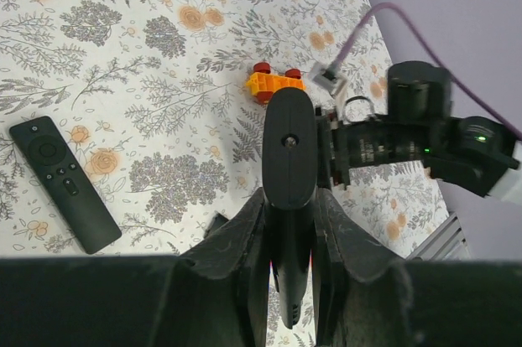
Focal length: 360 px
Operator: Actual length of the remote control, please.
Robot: Approximately 14.9 cm.
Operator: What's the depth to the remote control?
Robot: I'd say 36.4 cm.
